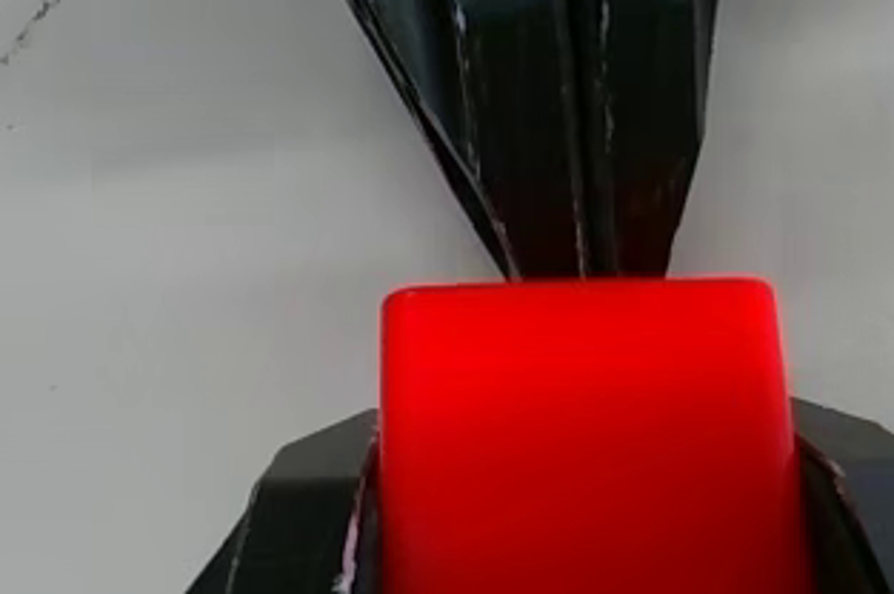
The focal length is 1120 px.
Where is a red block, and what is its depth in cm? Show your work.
Position in the image: (592, 541)
Opposite edges: (379, 497), (799, 485)
Span in the image = sqrt((799 - 379)**2 + (497 - 485)**2) = 420 px
Actual span ~ 2.9 cm
Distance from the camera = focal length * actual span / span in the image = 1120 * 2.9 / 420 = 7.7 cm
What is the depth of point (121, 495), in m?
0.100
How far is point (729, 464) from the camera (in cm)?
7.6
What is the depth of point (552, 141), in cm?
9.0
